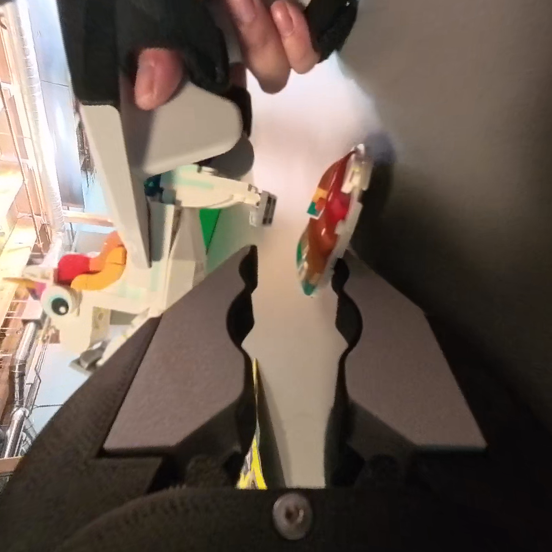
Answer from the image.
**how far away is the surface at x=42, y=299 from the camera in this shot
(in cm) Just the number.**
17.3

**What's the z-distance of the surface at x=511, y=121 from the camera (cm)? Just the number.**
8.3

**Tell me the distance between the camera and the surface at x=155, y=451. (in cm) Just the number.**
6.3

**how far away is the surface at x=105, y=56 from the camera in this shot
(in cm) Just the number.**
13.1

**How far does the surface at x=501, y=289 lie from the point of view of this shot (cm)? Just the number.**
8.2

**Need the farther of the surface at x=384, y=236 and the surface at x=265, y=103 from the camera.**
surface at x=265, y=103

